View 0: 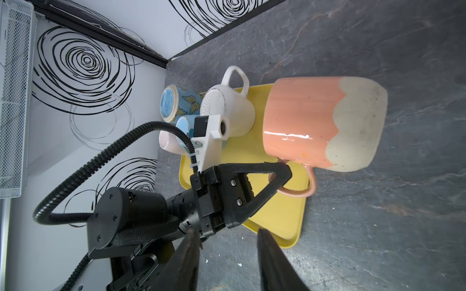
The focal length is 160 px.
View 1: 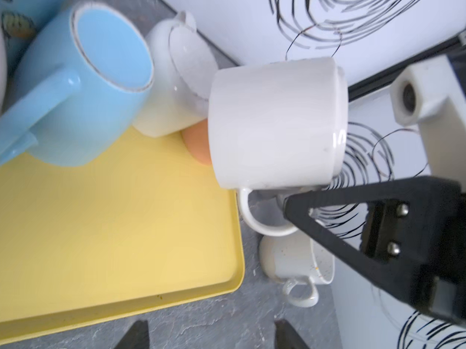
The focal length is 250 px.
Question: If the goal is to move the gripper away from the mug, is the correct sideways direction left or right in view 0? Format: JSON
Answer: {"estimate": "left"}

